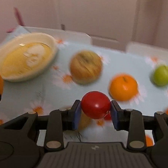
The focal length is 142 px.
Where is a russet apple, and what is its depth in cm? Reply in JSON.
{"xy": [86, 66], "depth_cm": 27.9}
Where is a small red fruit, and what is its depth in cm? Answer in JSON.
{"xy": [95, 105], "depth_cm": 12.7}
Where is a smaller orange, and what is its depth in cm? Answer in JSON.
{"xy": [123, 87], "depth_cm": 26.1}
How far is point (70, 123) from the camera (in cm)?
9.2
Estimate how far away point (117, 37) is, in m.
1.360
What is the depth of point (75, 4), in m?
1.255
